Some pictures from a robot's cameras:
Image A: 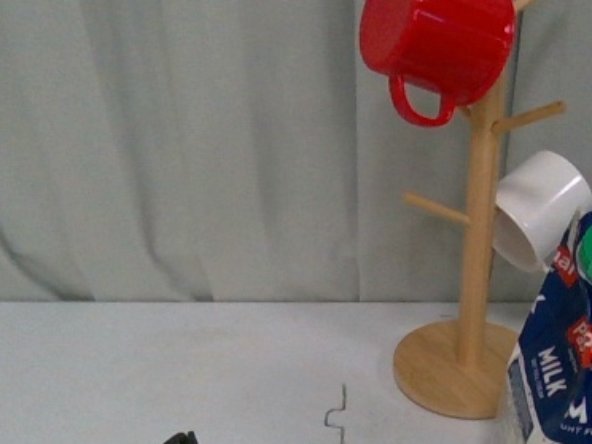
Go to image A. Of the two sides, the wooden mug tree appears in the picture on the right.
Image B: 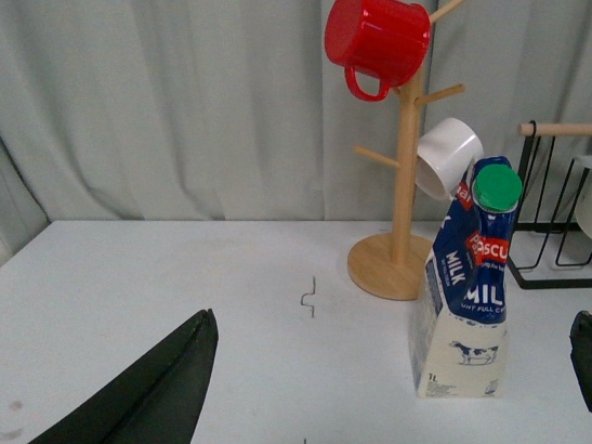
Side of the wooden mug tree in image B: right.
